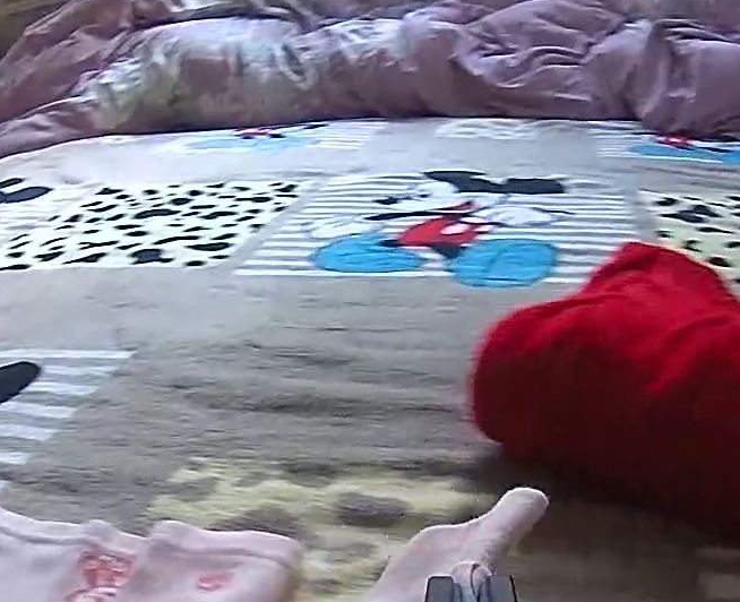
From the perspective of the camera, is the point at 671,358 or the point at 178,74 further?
the point at 178,74

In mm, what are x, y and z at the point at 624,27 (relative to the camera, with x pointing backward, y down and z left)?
(-1290, -456, -402)

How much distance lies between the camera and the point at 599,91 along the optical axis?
48.53 inches

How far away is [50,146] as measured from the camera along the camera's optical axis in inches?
49.96

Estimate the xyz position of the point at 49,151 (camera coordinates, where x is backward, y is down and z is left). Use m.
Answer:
(-1.244, -0.241, 0.503)

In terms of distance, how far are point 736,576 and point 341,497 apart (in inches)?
6.29

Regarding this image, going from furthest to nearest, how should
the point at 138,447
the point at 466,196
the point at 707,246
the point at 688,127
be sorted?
1. the point at 688,127
2. the point at 466,196
3. the point at 707,246
4. the point at 138,447

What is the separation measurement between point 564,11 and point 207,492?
1209mm

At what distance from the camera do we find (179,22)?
4.846 ft

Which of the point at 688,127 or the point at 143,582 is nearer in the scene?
the point at 143,582

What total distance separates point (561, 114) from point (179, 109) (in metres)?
0.610

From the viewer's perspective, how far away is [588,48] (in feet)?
4.216

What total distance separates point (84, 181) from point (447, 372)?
728 millimetres

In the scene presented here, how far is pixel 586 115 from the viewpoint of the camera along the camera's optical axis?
1221 mm

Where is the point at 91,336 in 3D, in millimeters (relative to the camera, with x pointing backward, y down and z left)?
(-520, 20, 179)

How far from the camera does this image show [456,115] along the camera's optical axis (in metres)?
1.266

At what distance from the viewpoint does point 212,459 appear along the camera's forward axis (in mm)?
375

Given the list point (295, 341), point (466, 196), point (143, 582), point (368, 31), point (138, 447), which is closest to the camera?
point (143, 582)

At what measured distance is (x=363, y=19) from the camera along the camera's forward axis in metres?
1.455

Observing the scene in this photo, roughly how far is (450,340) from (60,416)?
218 millimetres

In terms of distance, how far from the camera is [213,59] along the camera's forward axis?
53.29 inches

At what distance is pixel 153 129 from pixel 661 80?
80.4 cm
